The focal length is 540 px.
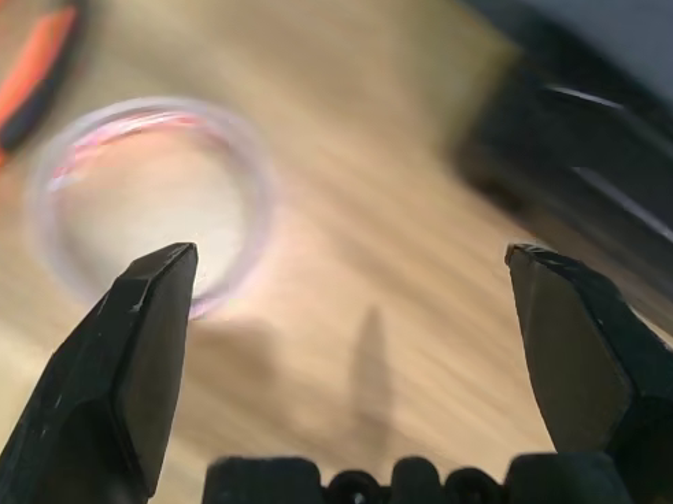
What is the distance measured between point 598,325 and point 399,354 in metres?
0.153

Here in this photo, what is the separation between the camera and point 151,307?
0.094 metres

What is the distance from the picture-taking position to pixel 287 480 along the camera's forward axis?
0.202 ft

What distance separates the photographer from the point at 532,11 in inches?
9.66

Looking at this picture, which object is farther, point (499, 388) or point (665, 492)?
point (499, 388)

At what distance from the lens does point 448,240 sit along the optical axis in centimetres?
25.4

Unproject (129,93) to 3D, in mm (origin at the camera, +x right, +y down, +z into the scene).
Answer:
(-87, -67, 223)

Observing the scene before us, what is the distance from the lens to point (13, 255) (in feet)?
0.668

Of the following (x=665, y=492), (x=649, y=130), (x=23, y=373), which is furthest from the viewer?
(x=649, y=130)

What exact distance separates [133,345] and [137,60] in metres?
0.180

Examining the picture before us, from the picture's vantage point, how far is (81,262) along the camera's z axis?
0.210 m

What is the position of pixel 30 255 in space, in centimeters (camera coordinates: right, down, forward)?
(-11.8, 0.1, 20.5)

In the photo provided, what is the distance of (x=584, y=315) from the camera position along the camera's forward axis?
95 mm

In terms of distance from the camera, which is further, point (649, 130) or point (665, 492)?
point (649, 130)

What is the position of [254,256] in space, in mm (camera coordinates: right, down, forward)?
(-34, 2, 228)

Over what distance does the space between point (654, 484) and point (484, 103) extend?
0.711 feet

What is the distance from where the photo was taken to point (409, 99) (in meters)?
0.257

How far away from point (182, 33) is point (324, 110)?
7.1cm

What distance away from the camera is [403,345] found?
0.241m

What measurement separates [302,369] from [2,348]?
0.379ft

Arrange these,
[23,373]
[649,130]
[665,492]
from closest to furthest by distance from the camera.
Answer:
[665,492]
[23,373]
[649,130]

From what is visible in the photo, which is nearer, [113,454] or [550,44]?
[113,454]

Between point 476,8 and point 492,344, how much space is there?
0.159 m
